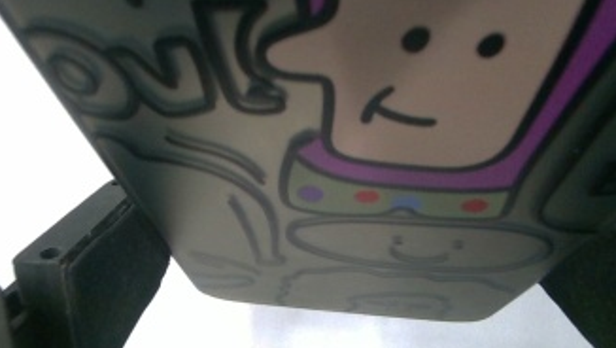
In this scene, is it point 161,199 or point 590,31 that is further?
point 161,199

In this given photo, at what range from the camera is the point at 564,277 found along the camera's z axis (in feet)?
0.260

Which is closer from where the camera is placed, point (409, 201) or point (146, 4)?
point (146, 4)

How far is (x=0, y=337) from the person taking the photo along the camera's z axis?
0.054 meters

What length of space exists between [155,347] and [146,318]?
11 mm

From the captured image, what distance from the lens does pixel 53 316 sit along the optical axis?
2.52 inches

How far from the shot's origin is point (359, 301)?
0.322 feet

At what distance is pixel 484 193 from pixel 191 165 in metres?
0.043

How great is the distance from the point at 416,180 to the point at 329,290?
0.045m

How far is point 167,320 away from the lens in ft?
0.506

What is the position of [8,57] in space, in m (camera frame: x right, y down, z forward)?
(-0.130, -0.051, 0.173)

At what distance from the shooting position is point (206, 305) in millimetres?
154

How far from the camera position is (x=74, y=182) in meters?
0.164

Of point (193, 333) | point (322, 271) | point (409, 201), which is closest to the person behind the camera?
point (409, 201)

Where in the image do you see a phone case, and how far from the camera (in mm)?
(373, 154), 55 mm

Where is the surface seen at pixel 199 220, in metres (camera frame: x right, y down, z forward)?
(-0.019, 0.008, 0.073)

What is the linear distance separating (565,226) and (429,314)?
0.150ft

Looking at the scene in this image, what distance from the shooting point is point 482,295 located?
0.089m
